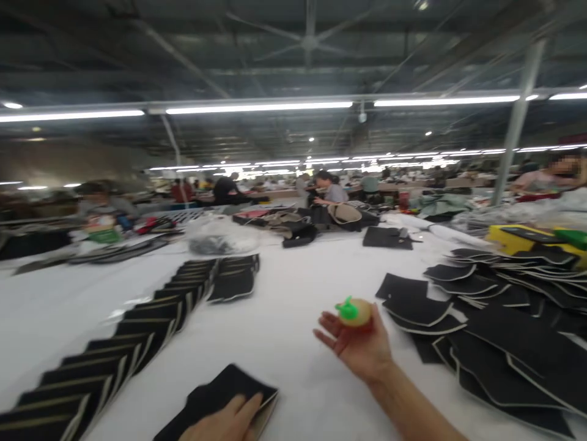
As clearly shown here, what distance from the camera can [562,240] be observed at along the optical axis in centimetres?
44.4

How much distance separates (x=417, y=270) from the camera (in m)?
0.590

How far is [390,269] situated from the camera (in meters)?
0.630

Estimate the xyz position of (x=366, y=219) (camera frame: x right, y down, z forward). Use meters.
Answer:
(0.510, -0.011, 1.262)

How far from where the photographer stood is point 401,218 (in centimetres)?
115.9

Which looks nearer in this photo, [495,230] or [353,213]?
[495,230]

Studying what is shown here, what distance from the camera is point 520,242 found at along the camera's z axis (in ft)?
1.746

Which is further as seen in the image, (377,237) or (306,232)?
(306,232)

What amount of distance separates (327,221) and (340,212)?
125mm

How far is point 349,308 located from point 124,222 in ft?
6.572

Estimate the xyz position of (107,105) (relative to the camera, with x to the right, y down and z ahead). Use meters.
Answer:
(-1.052, -0.889, 1.353)

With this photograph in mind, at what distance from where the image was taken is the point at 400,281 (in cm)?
52.2

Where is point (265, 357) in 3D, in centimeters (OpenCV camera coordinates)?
(-5.1, 35.4, 38.3)

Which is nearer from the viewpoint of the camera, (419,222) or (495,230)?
(495,230)

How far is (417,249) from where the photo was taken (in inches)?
29.49

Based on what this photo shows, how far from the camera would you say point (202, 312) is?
1.825 ft

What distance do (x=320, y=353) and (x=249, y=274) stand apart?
0.396 meters

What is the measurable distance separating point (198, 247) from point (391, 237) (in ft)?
3.093

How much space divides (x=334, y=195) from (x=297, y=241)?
4.201 feet

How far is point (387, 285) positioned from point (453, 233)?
2.067 ft

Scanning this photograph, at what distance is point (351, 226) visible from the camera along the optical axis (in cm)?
109.0
